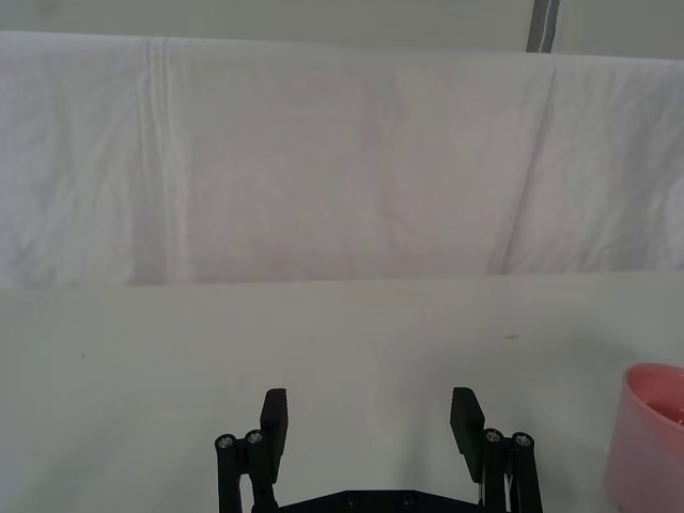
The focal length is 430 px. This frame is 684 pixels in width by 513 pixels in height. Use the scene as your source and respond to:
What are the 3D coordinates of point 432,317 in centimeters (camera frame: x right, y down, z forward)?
(9.9, 7.0, 48.8)

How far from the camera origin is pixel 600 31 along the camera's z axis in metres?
0.622

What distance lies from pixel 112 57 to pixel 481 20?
484 mm

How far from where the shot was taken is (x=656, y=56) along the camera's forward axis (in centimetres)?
64.7

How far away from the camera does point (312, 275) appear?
625 millimetres

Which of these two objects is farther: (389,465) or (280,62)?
(280,62)

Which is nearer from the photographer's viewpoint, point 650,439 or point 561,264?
point 650,439

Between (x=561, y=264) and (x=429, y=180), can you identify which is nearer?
(x=429, y=180)

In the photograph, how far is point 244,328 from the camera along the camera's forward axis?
46.3 centimetres

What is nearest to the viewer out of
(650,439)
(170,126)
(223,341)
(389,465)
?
(650,439)

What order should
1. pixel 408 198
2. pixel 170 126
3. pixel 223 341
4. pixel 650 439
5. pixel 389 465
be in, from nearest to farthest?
pixel 650 439 < pixel 389 465 < pixel 223 341 < pixel 170 126 < pixel 408 198

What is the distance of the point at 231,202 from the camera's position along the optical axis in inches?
22.21

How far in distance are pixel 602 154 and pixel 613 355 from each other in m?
0.311

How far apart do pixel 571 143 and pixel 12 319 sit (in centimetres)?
73.0

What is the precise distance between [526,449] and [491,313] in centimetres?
37.4

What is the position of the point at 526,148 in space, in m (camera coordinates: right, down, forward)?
(0.247, -0.149, 0.577)

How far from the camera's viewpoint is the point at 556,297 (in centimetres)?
53.9

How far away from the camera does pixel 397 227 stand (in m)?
0.608

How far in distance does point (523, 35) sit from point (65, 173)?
2.135 ft

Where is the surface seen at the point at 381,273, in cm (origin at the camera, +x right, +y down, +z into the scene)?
(5.3, 2.5, 63.8)

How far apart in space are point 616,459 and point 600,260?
0.482 metres

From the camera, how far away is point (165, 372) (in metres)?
0.396

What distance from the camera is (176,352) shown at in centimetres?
42.3
